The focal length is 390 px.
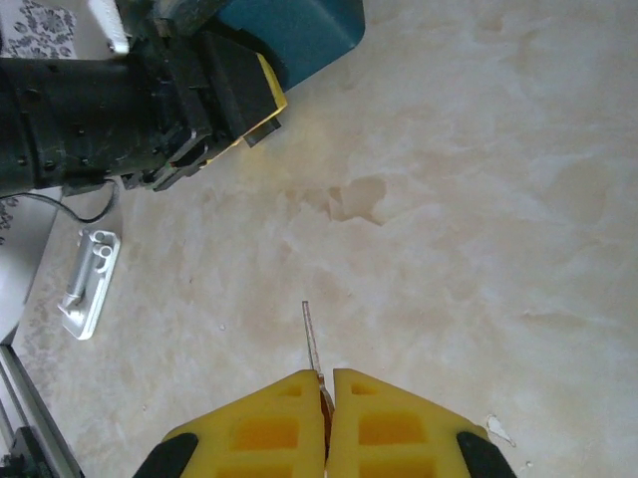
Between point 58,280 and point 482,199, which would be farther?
point 58,280

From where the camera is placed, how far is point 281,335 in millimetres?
233

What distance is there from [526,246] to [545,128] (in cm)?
5.2

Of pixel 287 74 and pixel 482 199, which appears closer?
pixel 482 199

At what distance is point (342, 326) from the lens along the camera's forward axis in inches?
8.15

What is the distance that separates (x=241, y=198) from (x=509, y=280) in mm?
192

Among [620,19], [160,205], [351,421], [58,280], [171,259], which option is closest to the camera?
[351,421]

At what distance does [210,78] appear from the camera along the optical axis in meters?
0.211

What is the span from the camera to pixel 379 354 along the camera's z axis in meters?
0.190

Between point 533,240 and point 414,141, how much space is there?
0.080m

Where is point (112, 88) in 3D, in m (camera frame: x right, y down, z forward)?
(-0.095, -0.071, 0.178)

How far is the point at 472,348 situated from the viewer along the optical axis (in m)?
0.164

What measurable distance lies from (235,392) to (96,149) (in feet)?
0.527

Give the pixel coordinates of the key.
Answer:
[311,338]

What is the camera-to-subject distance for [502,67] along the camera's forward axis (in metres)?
0.183

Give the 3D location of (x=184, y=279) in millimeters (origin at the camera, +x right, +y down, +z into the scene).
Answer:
(-106, 29, 310)

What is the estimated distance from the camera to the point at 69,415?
384 millimetres

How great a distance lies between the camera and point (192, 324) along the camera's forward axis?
0.951ft
